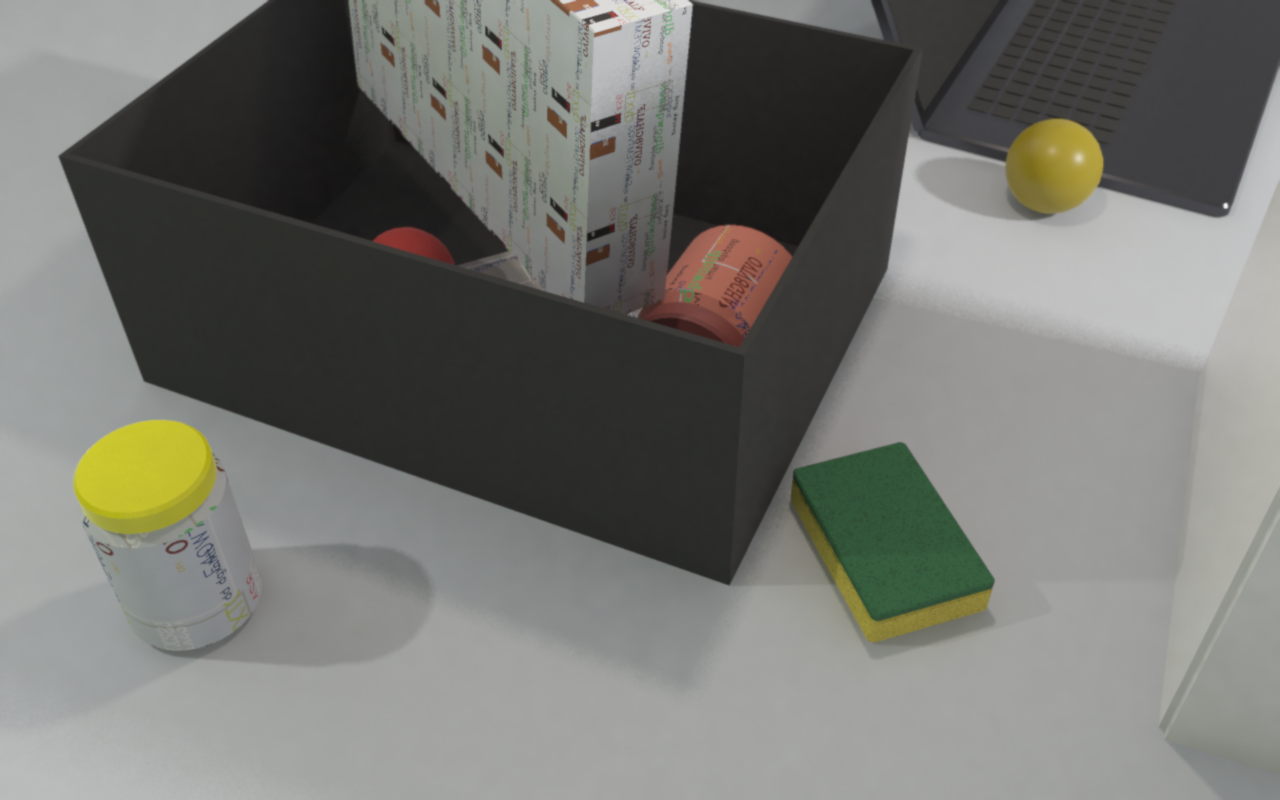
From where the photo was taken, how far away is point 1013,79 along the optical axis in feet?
3.47

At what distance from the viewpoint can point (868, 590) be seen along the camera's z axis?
2.211ft

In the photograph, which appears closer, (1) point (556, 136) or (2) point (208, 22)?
(1) point (556, 136)

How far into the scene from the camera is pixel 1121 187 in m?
0.96

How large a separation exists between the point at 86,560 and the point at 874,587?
0.43 metres

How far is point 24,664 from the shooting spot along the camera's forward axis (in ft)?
2.22

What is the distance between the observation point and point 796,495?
2.420ft

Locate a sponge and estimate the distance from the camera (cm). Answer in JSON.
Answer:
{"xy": [890, 541], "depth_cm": 69.7}

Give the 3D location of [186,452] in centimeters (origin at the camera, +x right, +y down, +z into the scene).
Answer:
(-22.0, 2.6, 63.2)

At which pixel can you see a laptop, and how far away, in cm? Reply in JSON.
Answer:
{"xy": [1104, 76], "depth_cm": 105.9}

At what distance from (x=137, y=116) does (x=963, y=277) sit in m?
0.54

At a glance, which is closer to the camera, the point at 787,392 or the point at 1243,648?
the point at 1243,648

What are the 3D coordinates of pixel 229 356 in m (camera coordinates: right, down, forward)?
(-0.242, -0.026, 0.768)

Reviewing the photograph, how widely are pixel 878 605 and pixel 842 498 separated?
0.07 m

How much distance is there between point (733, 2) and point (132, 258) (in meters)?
0.64

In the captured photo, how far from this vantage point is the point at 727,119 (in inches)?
34.35

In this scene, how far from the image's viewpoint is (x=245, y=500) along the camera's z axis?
75.6 cm

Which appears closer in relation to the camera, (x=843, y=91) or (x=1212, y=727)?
(x=1212, y=727)

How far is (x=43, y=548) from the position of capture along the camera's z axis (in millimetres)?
731
